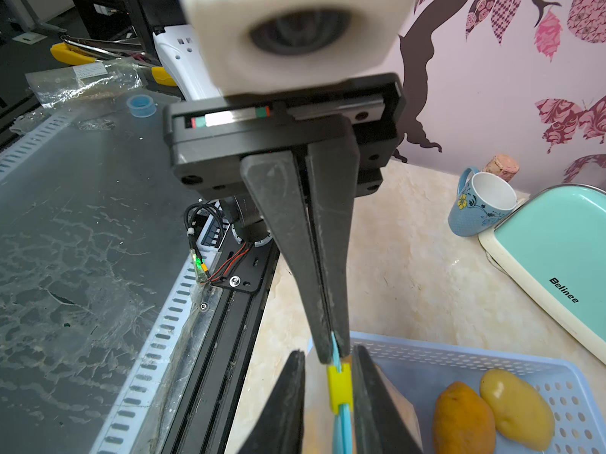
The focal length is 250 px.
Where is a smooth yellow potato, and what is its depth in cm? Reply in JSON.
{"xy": [520, 407], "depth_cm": 30.6}
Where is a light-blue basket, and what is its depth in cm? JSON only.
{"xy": [421, 366], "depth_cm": 35.7}
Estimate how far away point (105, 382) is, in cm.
29.8
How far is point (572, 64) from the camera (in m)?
0.458
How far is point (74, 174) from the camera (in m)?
0.445
